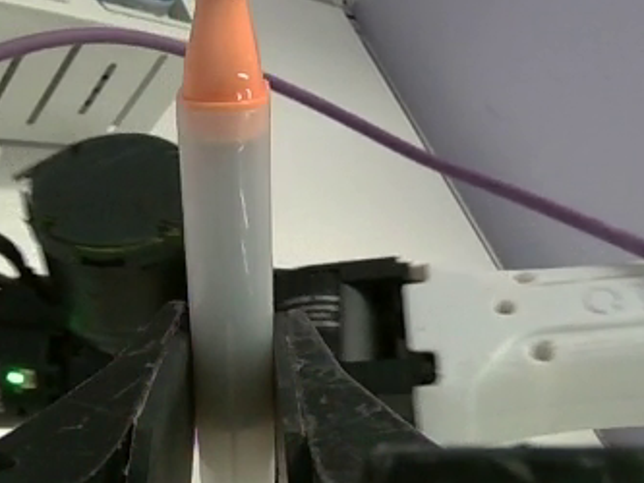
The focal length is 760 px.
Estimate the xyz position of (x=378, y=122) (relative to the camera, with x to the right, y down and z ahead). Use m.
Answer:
(0.063, -0.137, 0.879)

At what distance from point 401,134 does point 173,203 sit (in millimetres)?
688

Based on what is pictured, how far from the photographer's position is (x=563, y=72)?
2.877ft

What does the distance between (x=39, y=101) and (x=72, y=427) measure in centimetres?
41.9

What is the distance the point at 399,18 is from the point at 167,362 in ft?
3.208

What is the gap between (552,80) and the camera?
886 mm

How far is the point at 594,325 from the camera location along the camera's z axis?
26.9 cm

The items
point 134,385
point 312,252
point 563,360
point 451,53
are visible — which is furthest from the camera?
point 451,53

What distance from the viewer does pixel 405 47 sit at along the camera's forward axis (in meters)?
1.020

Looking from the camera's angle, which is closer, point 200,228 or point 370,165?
point 200,228

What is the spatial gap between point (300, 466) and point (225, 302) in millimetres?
86

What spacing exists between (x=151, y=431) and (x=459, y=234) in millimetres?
781

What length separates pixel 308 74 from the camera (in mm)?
840

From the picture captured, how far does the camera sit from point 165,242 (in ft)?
0.743

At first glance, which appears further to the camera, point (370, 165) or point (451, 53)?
point (451, 53)

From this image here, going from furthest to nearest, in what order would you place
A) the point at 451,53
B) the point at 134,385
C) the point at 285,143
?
1. the point at 451,53
2. the point at 285,143
3. the point at 134,385

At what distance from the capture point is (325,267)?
0.307 metres

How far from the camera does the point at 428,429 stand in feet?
0.875

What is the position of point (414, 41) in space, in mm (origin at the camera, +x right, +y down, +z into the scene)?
(121, -265, 1010)

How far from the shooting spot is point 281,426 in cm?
8.7

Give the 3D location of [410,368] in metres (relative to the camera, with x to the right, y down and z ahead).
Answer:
(0.031, 0.044, 0.269)

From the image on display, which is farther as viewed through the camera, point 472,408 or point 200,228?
point 472,408

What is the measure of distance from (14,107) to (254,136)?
1.300 ft
